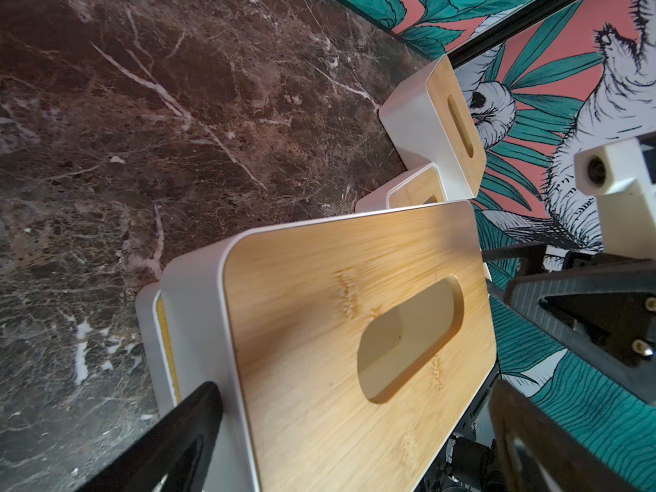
So how far away from us is the bamboo-lidded tissue box at 331,318 in this picture? A rough figure will do. Reply in plain English. Answer: Close to 4 in.
